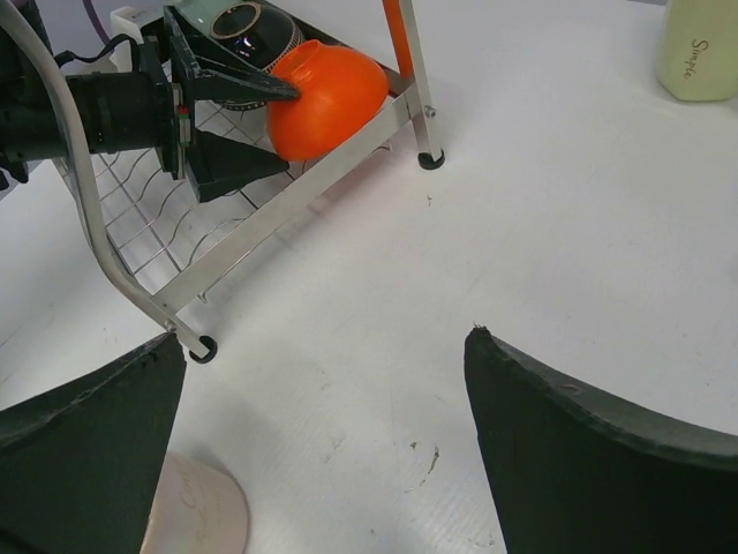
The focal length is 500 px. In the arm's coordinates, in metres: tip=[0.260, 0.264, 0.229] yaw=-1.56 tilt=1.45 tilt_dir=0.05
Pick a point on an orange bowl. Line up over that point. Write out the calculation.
Orange bowl: at (338, 77)
Where the gripper would land: (424, 475)
Gap right in the picture: about -0.022 m
Gap up in the picture: about 0.272 m
Picture right, in the arm's axes = (cos(yaw), sin(yaw)) = (cos(-1.56), sin(-1.56)) = (0.011, -1.000)
Picture up, in the arm's axes = (-sin(yaw), cos(yaw)) = (1.000, 0.011)
Move = gap right * picture right + gap up * picture up = -0.022 * (0.011, -1.000) + 0.272 * (1.000, 0.011) = (0.272, 0.025) m
New position = tip + move = (0.260, 0.264) + (0.272, 0.025) = (0.532, 0.289) m
Distance to move = sqrt(0.272^2 + 0.025^2) = 0.273 m
Lined up already (within 0.02 m)? 0.273 >= 0.02, so no
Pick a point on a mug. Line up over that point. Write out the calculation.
Mug: at (724, 35)
Where the gripper would land: (424, 475)
Gap right in the picture: about 0.243 m
Gap up in the picture: about 0.257 m
Picture right, in the arm's axes = (cos(yaw), sin(yaw)) = (cos(-1.56), sin(-1.56)) = (0.011, -1.000)
Picture up, in the arm's axes = (-sin(yaw), cos(yaw)) = (1.000, 0.011)
Move = gap right * picture right + gap up * picture up = 0.243 * (0.011, -1.000) + 0.257 * (1.000, 0.011) = (0.260, -0.240) m
New position = tip + move = (0.260, 0.264) + (0.260, -0.240) = (0.520, 0.024) m
Distance to move = sqrt(0.260^2 + (-0.240)^2) = 0.354 m
Lined up already (within 0.02 m)? 0.354 >= 0.02, so no
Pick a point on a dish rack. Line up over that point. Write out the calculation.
Dish rack: at (181, 239)
Where the gripper would land: (424, 475)
Gap right in the picture: about -0.214 m
Gap up in the picture: about 0.234 m
Picture right, in the arm's axes = (cos(yaw), sin(yaw)) = (cos(-1.56), sin(-1.56)) = (0.011, -1.000)
Picture up, in the arm's axes = (-sin(yaw), cos(yaw)) = (1.000, 0.011)
Move = gap right * picture right + gap up * picture up = -0.214 * (0.011, -1.000) + 0.234 * (1.000, 0.011) = (0.232, 0.217) m
New position = tip + move = (0.260, 0.264) + (0.232, 0.217) = (0.492, 0.481) m
Distance to move = sqrt(0.232^2 + 0.217^2) = 0.318 m
Lined up already (within 0.02 m)? 0.318 >= 0.02, so no
